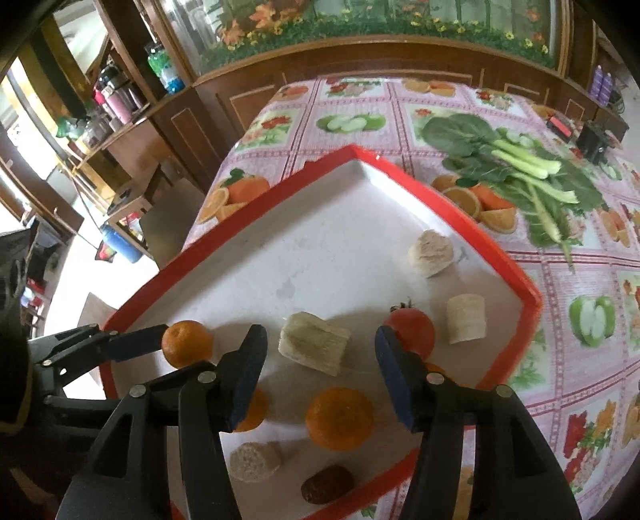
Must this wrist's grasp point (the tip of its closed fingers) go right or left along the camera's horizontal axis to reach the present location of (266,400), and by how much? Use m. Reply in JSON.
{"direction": "left", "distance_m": 0.031}

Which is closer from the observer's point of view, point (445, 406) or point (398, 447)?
point (445, 406)

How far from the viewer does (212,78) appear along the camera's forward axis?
0.759m

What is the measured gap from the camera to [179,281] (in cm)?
17.8

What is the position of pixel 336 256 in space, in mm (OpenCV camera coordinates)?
(13, -8, 177)

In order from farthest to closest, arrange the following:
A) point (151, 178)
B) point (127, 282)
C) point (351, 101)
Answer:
point (127, 282)
point (151, 178)
point (351, 101)

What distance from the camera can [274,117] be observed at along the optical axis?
0.974ft

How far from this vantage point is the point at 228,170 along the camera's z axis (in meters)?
0.258

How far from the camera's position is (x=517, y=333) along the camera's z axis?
0.382 ft

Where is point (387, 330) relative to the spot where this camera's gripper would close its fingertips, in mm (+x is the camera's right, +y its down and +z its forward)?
(32, -6, -18)

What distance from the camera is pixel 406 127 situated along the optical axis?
244mm

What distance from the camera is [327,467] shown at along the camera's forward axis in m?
0.110

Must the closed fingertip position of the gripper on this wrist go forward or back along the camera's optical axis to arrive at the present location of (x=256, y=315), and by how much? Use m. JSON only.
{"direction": "forward", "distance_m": 0.036}

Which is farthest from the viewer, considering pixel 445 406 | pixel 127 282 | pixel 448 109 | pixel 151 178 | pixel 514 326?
pixel 127 282

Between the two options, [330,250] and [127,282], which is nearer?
[330,250]

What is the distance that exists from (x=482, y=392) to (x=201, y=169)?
1.394 metres

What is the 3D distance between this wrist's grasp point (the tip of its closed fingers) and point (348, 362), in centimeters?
3.0

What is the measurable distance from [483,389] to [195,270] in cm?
21.8

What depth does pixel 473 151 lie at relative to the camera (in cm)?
19.4

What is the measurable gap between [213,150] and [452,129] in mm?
1220

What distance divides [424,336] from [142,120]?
1275 mm

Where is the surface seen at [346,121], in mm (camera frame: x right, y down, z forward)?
(36, -180, 267)

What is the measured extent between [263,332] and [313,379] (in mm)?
51

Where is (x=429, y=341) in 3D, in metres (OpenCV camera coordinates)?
(0.059, 0.040, 0.118)

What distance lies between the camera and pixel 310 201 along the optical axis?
7.90 inches

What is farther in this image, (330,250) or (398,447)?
(330,250)

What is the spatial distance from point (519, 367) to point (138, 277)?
1.718 meters
